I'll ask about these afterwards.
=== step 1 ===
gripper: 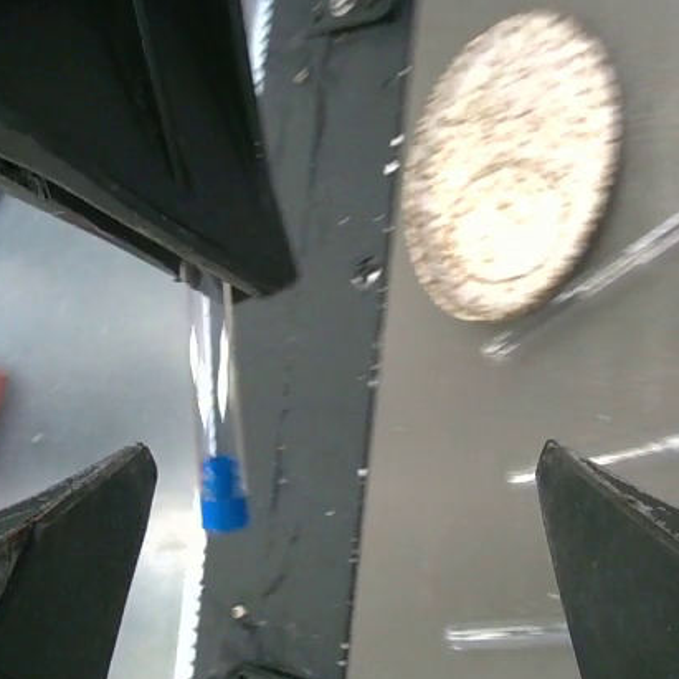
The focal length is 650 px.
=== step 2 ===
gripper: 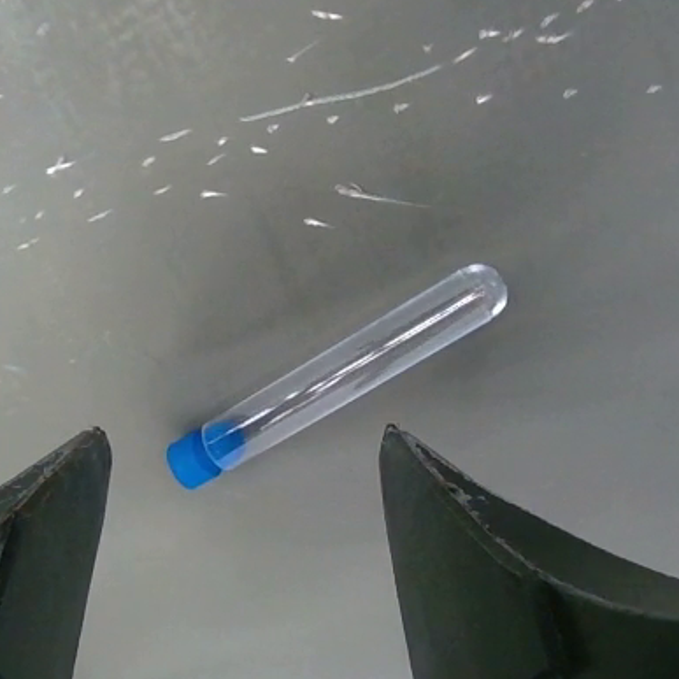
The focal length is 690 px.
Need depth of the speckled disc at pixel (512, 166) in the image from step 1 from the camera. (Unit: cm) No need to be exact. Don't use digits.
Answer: thirty-five centimetres
